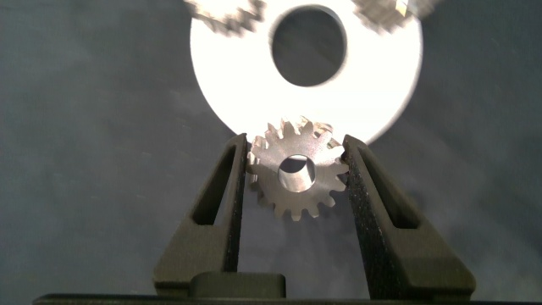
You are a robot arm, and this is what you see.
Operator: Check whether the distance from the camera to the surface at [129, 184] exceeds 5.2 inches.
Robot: yes
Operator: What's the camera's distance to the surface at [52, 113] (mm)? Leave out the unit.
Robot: 166
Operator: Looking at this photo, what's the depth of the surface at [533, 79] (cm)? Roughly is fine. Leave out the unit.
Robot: 18
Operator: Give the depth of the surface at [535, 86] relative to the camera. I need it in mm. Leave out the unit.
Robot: 184
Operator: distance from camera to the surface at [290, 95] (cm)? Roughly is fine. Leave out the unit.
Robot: 17
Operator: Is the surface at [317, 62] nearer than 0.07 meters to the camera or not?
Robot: no
